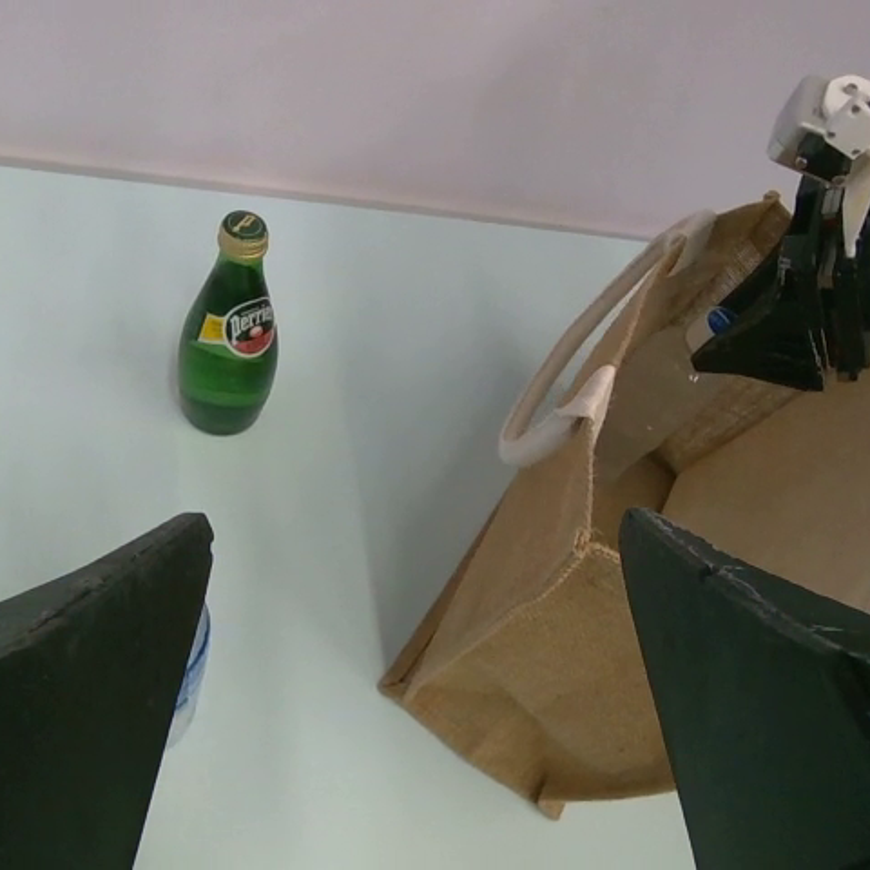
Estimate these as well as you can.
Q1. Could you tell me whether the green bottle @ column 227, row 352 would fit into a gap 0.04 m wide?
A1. No

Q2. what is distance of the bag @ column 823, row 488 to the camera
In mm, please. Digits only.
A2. 465

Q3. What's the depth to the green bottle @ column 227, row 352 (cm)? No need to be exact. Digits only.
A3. 46

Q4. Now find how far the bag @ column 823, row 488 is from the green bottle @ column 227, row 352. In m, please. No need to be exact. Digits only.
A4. 0.40

